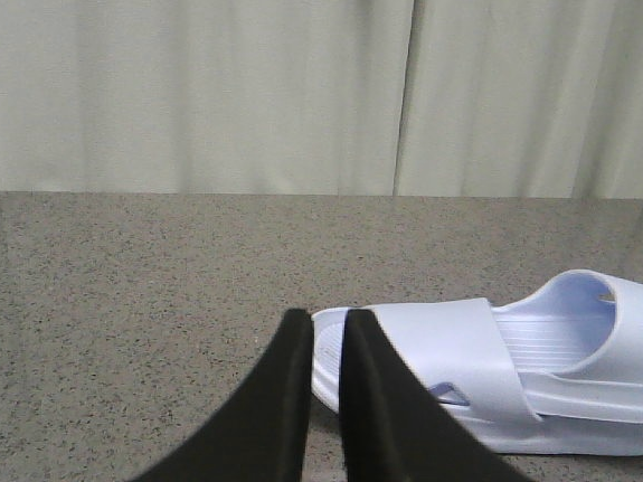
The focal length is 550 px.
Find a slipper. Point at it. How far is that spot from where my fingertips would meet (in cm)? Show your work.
Where the fingertips would meet: at (328, 348), depth ≈ 11.6 cm
Slipper: at (547, 372), depth ≈ 30.8 cm
Ahead = object depth - fingertip depth = 30.8 - 11.6 = 19.2 cm
Right of the fingertips ≈ 12.0 cm
Down from the fingertips ≈ 6.7 cm
Total distance = sqrt(ahead^2 + right^2 + down^2) = sqrt(19.2^2 + 12.0^2 + 6.7^2) = 23.6 cm
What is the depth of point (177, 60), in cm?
57.6
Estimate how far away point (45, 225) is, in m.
0.516
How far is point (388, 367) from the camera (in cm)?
8.8
